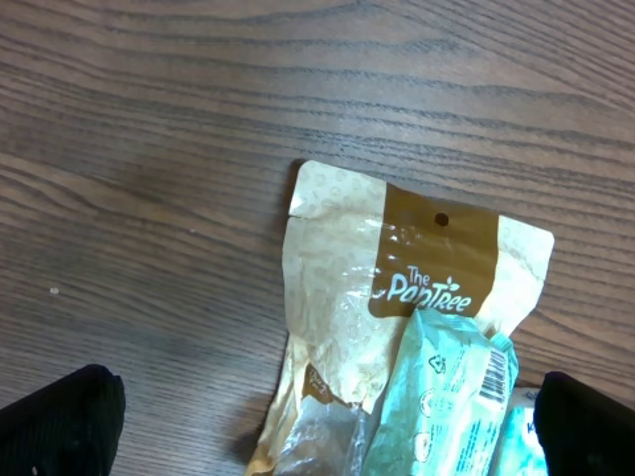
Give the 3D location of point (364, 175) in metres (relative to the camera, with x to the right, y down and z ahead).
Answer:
(0.023, -0.030, 0.207)

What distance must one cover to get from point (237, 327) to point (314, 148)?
0.10 m

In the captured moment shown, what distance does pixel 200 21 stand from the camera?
20.0 cm

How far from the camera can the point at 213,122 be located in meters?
0.21

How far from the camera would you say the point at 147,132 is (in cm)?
20.7

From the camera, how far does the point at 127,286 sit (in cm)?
22.2

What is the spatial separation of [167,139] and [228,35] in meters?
0.06

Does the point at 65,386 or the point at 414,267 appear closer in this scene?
the point at 65,386

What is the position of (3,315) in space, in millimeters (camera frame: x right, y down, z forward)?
(-159, 39, 218)

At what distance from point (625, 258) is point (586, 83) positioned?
0.11 metres

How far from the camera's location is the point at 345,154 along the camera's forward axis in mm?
220

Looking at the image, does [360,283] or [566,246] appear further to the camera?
[566,246]

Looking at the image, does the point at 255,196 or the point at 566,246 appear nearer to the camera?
the point at 255,196

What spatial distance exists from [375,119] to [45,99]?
6.14 inches

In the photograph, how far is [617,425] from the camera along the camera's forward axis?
0.07 meters

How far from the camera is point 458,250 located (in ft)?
0.70

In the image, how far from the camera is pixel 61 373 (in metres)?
0.23

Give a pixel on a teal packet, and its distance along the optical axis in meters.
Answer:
(450, 396), 0.200 meters
